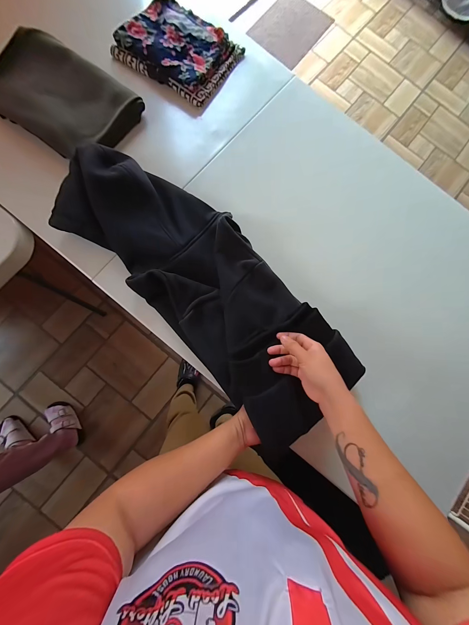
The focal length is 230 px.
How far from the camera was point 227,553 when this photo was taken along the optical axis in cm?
19.6

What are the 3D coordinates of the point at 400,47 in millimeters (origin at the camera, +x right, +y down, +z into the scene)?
(1154, -1836, 1574)

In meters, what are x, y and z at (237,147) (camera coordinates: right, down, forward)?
(0.009, -0.449, 0.616)

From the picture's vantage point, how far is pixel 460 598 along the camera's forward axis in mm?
217

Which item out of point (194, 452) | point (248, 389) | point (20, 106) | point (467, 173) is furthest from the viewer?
point (467, 173)

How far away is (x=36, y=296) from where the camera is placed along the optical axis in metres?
1.127

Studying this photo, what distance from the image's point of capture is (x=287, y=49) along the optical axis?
1533 mm

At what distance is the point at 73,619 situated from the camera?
0.481ft

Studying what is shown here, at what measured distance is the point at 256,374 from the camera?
0.391 metres

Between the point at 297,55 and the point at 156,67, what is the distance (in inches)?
64.52

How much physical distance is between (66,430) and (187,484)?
41.89 inches

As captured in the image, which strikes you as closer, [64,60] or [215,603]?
[215,603]

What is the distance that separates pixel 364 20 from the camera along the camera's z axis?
1620 millimetres

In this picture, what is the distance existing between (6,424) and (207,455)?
4.123 ft

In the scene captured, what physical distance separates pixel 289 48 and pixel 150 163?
184.0 centimetres

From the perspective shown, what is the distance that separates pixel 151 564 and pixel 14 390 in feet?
4.574

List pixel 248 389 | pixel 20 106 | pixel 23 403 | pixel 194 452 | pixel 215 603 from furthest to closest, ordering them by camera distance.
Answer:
pixel 23 403, pixel 20 106, pixel 248 389, pixel 194 452, pixel 215 603

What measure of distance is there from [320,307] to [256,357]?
0.508m

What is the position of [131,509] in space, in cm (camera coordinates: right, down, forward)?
(-11.8, 22.7, 26.1)

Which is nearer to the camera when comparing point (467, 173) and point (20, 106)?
point (20, 106)

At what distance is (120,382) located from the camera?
1.133 metres

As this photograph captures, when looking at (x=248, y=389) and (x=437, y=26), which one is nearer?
(x=248, y=389)

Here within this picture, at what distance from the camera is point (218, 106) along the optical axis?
58.8 centimetres
